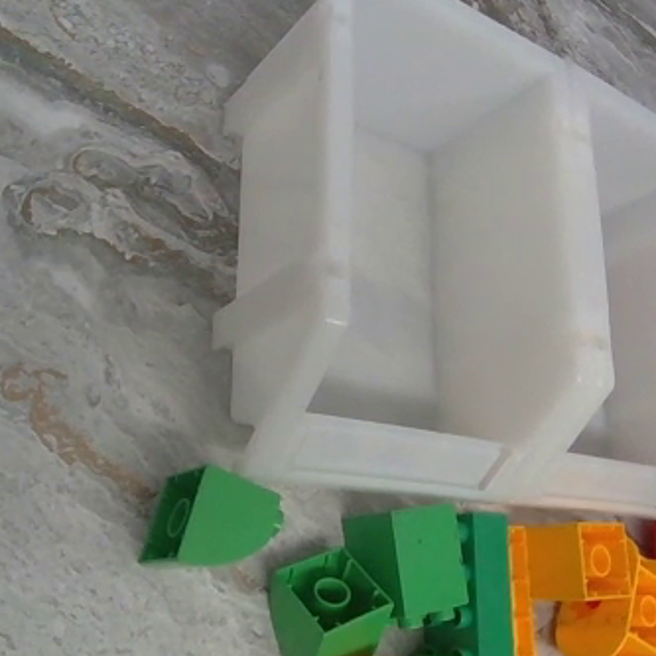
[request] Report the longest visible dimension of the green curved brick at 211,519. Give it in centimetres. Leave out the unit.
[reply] 4.4
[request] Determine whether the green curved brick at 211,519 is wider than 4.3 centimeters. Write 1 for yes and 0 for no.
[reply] 0
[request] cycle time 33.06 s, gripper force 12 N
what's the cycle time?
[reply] 33.06 s
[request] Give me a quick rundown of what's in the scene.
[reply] A white plastic bin with open compartments sits on a grey, marble-patterned surface. Green and orange toy building bricks are scattered along its near edge. The compartment in full view looks empty.
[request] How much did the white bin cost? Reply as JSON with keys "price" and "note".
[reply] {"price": null, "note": "can't tell the price from a photo"}
